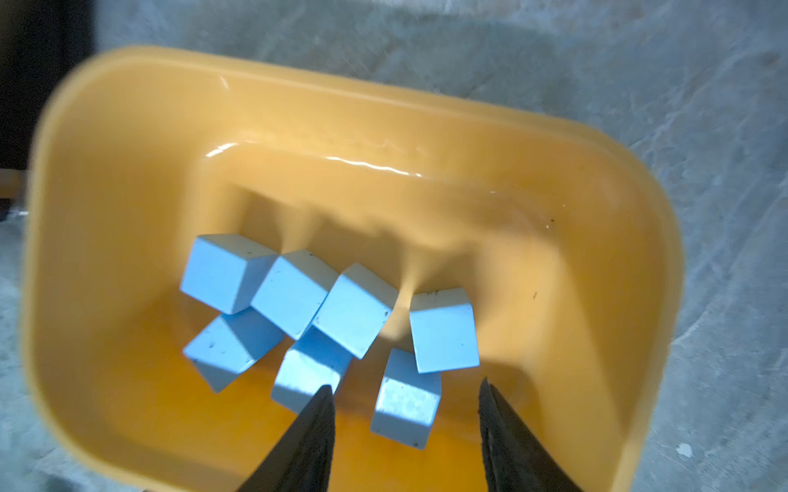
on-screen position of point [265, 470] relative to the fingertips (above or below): below
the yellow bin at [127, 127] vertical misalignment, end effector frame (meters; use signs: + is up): 0.075
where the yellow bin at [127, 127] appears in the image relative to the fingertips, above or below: above
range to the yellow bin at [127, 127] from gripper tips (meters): 0.174
